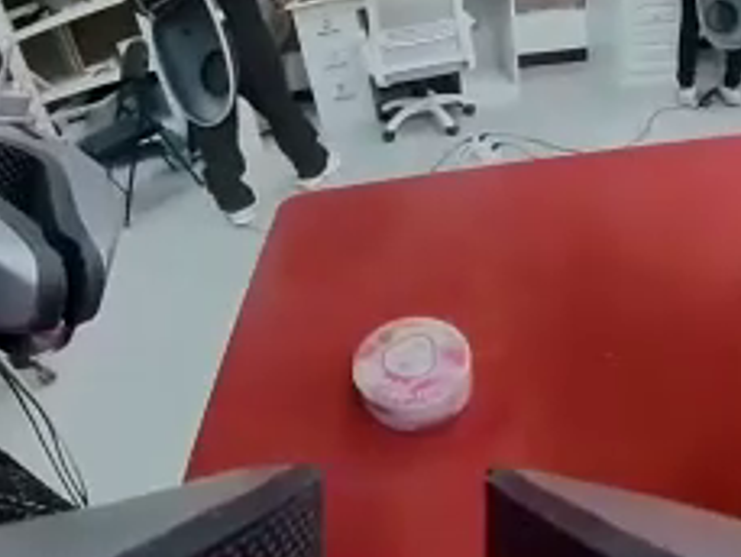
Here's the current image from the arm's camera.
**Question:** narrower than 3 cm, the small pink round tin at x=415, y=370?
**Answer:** No

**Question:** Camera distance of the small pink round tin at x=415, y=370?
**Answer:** Maybe 26.6 cm.

